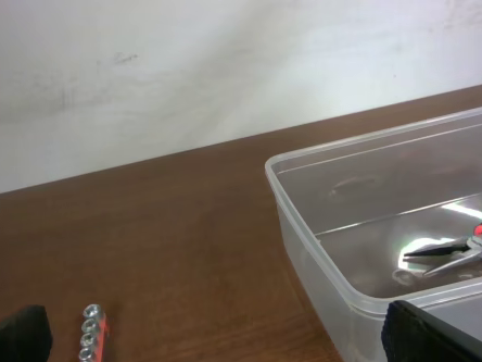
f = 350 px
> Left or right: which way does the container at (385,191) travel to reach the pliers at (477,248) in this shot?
right
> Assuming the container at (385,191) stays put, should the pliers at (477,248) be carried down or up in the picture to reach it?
up
